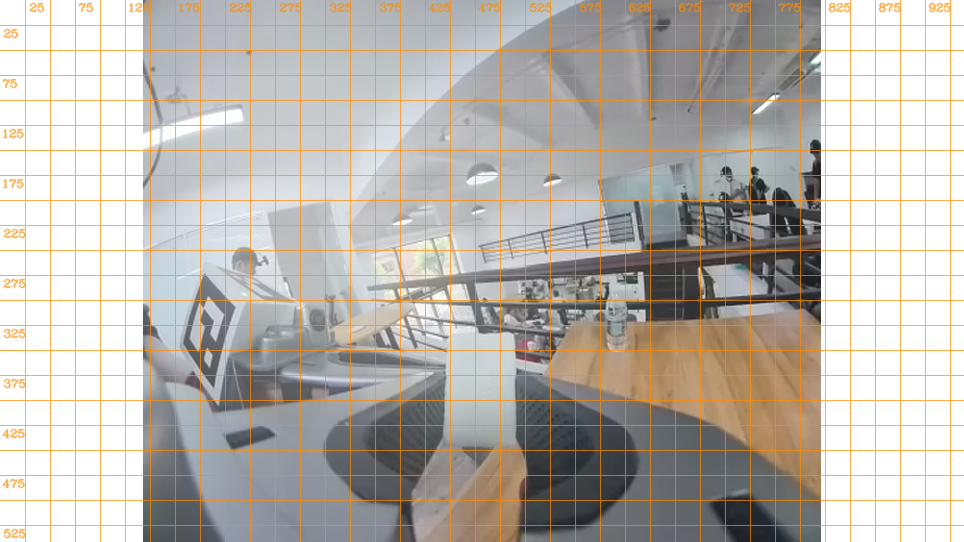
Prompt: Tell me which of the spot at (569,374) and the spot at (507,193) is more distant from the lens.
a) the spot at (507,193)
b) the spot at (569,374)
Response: a

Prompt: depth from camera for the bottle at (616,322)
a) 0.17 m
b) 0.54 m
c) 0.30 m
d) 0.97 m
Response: b

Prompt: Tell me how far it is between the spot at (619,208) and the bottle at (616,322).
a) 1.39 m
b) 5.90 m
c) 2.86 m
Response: b

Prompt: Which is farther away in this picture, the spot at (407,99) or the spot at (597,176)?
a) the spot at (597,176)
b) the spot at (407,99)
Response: a

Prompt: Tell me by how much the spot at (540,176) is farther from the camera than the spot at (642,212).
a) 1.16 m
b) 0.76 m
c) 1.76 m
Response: a

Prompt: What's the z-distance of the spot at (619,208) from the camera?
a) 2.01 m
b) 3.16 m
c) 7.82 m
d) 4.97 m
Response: d

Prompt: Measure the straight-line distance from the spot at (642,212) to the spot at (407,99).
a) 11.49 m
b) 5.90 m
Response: b

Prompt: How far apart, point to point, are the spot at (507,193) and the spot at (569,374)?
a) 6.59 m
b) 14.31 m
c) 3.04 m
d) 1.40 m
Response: a

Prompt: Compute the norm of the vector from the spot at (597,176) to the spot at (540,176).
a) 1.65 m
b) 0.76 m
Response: a

